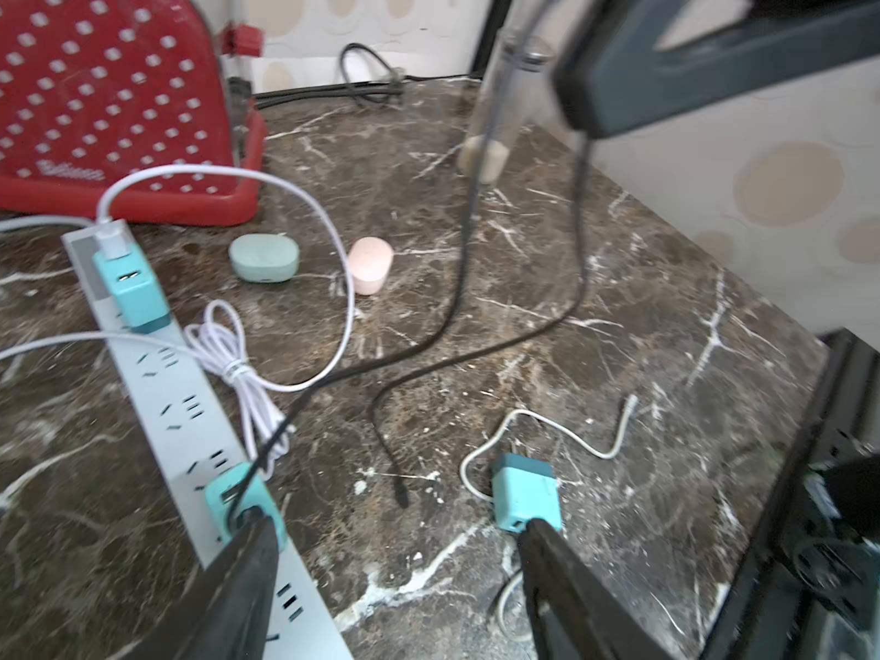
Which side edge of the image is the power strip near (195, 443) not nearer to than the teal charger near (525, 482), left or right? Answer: Right.
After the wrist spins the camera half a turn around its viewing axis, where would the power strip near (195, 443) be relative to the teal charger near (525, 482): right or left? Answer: Right.
